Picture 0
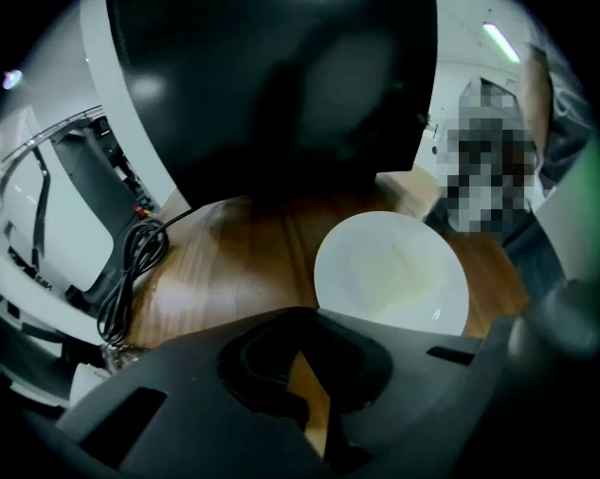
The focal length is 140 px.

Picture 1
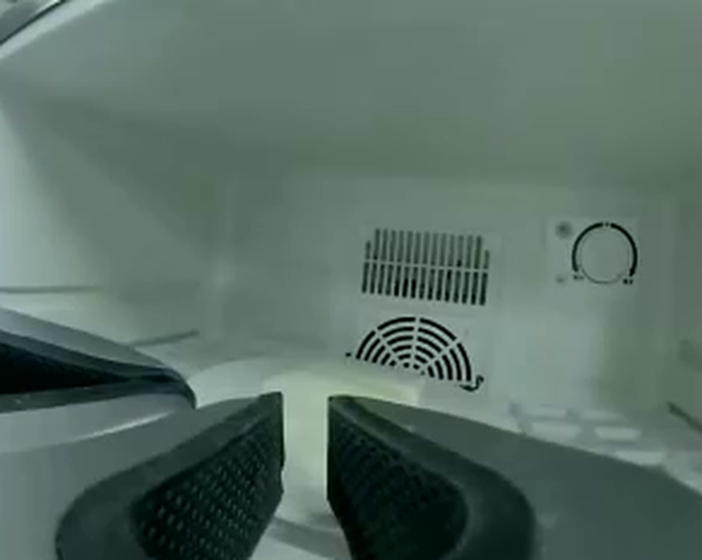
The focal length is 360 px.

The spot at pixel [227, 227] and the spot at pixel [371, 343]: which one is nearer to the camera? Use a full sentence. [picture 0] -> Between the spot at pixel [227, 227] and the spot at pixel [371, 343], the one more in the foreground is the spot at pixel [371, 343].
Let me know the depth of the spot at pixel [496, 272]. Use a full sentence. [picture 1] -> The camera's distance to the spot at pixel [496, 272] comes out to 25.8 cm.
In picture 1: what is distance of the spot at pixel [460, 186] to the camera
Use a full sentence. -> From where the picture was taken, the spot at pixel [460, 186] is about 26.1 cm away.
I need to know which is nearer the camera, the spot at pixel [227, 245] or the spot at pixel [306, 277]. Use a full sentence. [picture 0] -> Looking at the spot at pixel [227, 245] and the spot at pixel [306, 277], the camera sits closer to the spot at pixel [306, 277].
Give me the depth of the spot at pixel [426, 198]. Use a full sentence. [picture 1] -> The distance between the lens and the spot at pixel [426, 198] is 26.8 cm.
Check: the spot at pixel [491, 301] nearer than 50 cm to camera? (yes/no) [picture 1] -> yes
